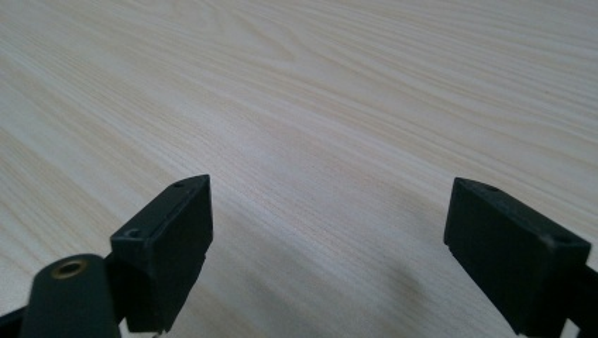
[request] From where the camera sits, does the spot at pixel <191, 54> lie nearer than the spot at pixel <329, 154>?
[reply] no
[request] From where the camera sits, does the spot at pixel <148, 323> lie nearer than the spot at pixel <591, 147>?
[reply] yes
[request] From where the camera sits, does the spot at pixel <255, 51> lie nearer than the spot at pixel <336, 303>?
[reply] no
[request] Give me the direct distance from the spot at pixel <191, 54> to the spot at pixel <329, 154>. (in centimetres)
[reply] 11.4 centimetres
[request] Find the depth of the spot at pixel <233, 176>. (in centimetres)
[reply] 13.9 centimetres
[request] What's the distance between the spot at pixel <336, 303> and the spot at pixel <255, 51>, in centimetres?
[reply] 15.5 centimetres
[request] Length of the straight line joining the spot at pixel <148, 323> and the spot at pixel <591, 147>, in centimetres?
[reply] 20.2 centimetres
